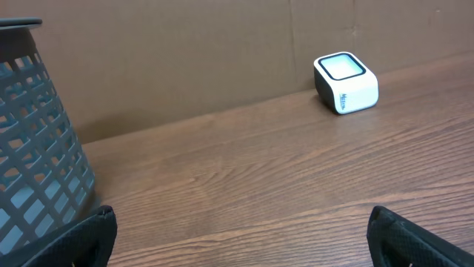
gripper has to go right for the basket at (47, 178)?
No.
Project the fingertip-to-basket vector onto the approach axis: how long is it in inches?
6.1 inches.
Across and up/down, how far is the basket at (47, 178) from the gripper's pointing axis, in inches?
8.7 inches left, then 3.8 inches down.
